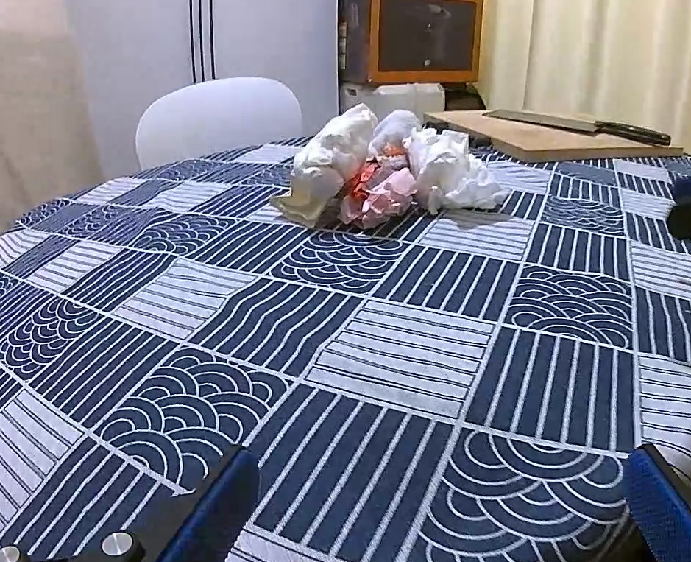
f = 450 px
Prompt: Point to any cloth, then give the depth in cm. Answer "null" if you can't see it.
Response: (368, 357), 21.5 centimeters

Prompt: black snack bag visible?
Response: nope

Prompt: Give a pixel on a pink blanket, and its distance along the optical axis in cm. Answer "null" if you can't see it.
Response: null

